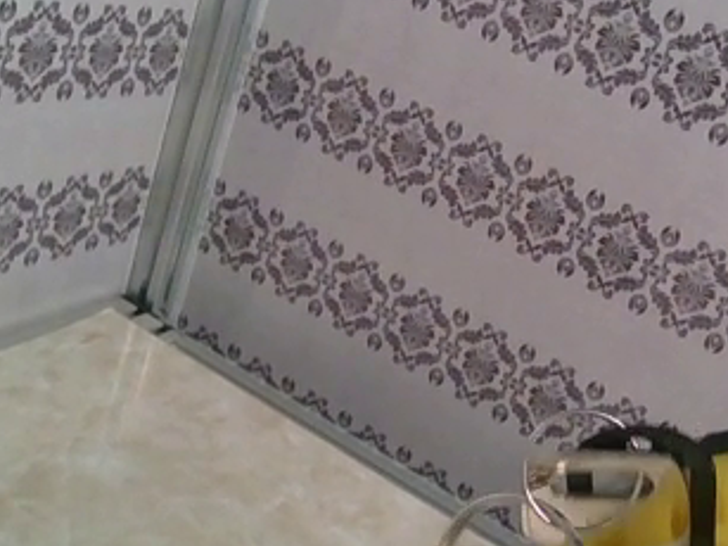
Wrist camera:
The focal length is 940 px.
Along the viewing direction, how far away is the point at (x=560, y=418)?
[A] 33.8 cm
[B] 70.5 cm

B

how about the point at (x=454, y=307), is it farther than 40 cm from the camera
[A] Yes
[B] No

A

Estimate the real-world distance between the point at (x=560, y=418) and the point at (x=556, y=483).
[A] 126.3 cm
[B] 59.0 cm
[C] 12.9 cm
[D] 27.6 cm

B

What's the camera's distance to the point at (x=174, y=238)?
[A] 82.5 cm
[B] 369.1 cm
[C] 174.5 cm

A

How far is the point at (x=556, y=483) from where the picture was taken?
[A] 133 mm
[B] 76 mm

A

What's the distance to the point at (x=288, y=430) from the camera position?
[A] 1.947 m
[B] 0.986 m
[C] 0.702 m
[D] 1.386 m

C

